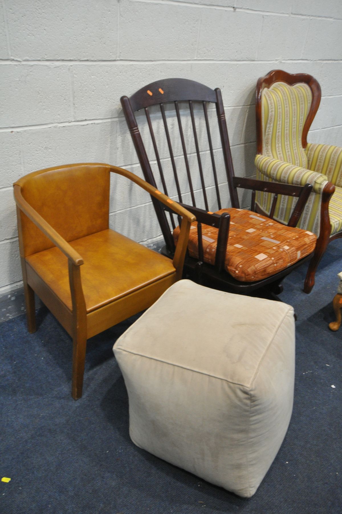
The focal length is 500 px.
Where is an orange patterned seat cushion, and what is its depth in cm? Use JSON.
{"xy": [252, 245], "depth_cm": 184.5}
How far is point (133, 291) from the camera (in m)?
1.605
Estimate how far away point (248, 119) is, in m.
2.352
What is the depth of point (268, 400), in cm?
129.5
